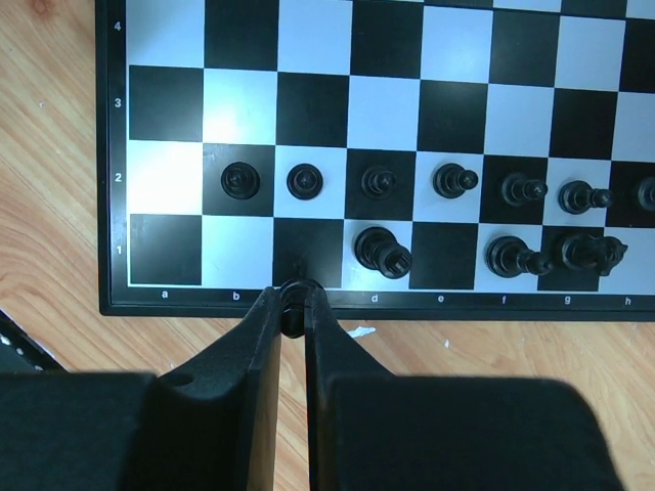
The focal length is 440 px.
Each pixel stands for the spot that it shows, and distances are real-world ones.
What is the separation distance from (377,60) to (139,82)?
0.336 ft

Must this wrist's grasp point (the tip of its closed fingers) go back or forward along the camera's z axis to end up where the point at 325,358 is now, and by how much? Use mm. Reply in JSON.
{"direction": "back", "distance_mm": 63}

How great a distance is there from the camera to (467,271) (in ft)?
0.678

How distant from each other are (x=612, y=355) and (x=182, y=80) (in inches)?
10.09

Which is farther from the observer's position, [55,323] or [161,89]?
[55,323]

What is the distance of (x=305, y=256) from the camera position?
0.198m

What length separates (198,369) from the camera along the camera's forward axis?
0.260 feet

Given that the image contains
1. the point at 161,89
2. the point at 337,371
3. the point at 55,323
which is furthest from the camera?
the point at 55,323

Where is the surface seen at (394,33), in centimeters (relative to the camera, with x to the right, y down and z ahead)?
(2.9, -9.2, 19.1)

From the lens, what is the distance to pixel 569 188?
20.3cm

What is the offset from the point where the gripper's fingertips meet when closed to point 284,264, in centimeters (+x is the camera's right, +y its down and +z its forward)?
(-0.9, -1.0, 4.9)

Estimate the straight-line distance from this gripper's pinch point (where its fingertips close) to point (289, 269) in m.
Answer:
0.050

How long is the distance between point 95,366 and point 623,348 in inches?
10.75

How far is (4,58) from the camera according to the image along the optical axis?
19.0 centimetres

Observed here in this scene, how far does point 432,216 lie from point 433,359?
0.252 feet

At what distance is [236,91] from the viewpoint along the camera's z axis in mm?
187

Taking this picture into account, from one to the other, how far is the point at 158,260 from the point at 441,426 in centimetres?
18.1

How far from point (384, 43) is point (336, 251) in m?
0.093

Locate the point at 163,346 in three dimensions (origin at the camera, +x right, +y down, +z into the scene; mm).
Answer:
(-80, 49, 212)

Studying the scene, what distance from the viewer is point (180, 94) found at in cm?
18.5

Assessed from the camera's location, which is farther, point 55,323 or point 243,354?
point 55,323

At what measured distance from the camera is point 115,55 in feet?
0.593

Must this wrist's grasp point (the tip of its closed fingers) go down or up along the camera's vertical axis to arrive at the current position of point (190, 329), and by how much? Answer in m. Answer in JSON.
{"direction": "down", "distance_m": 0.023}

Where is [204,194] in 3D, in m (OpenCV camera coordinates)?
(-0.054, -0.022, 0.191)

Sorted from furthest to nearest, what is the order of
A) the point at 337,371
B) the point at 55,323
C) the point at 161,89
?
the point at 55,323
the point at 161,89
the point at 337,371

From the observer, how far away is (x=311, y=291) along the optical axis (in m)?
0.142
